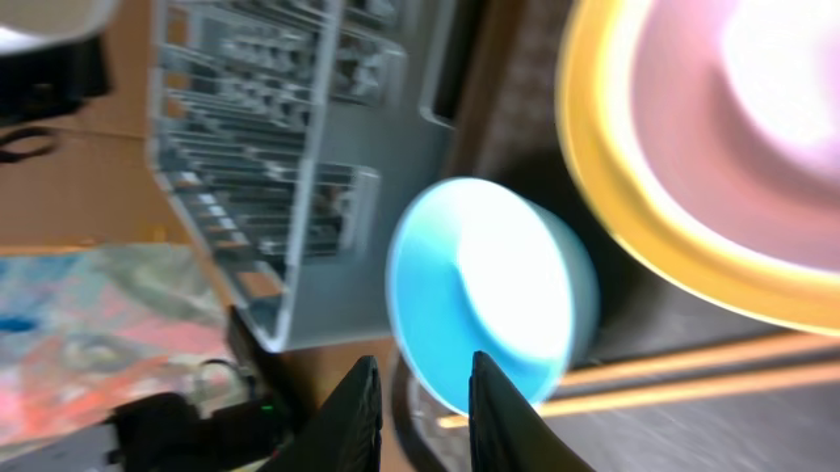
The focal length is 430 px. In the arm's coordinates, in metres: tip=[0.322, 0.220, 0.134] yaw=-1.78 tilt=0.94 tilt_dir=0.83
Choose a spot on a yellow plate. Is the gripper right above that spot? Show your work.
Yellow plate: pixel (785, 294)
Going straight down, the gripper lands at: (660, 313)
Gap right in the picture ≈ 0.043 m
Gap up in the picture ≈ 0.014 m
Picture right, in the arm's axes = (cos(yaw), sin(yaw)) = (cos(-1.78), sin(-1.78)) = (-0.208, -0.978)
Picture up, in the arm's axes = (-sin(yaw), cos(yaw)) = (0.978, -0.208)
Move = gap right × picture right + gap up × picture up = 0.043 × (-0.208, -0.978) + 0.014 × (0.978, -0.208) = (0.005, -0.045) m
Target = tip + move = (0.322, 0.220) + (0.005, -0.045) = (0.327, 0.175) m
Distance to move = √(0.005² + (-0.045)²) = 0.045 m
Lined up (within 0.02 m)? 0.045 ≥ 0.02, so no
